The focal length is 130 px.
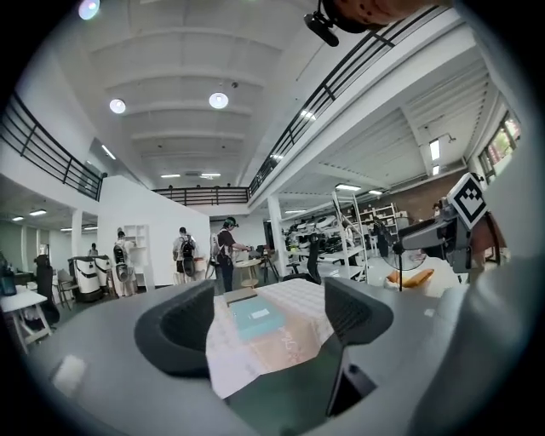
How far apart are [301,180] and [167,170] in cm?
685.2

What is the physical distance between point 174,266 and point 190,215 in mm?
1454

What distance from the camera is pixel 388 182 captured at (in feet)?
12.900

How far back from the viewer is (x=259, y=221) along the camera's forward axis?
6179 mm

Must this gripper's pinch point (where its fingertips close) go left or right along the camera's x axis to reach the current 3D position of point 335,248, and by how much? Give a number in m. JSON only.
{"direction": "right", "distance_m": 1.035}

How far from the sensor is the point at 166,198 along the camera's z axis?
9.510 ft

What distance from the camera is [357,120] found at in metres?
1.116

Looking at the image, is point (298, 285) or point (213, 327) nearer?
point (213, 327)

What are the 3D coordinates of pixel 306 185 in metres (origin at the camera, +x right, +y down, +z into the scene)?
(1.060, -0.931, 3.667)

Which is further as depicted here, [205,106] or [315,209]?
[205,106]

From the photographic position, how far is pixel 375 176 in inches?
132.22

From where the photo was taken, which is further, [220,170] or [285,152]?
[220,170]

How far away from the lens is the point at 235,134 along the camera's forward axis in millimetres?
4767

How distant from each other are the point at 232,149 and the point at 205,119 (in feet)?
6.424

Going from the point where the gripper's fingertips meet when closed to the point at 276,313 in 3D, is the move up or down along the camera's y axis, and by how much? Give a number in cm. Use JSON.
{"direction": "down", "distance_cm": 42.5}

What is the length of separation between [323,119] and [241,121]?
13.355ft

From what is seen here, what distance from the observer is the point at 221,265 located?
2.031 m

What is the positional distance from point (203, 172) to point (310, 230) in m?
6.901

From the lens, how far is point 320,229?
1974mm

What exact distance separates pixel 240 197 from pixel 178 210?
2623 mm

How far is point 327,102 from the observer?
1.761 m

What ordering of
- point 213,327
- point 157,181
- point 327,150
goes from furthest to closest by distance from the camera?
1. point 157,181
2. point 327,150
3. point 213,327

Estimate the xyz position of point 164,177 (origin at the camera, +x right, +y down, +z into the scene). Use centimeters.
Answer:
(-572.4, -210.8, 560.6)

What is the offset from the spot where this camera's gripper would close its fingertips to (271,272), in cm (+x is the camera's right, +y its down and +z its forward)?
(-0.5, 157.1, 340.9)

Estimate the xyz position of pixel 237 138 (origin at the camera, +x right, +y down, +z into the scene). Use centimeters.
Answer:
(-147.8, -341.6, 500.3)

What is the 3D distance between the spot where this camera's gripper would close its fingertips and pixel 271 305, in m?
0.702

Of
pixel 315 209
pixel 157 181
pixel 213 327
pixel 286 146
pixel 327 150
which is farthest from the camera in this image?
pixel 157 181
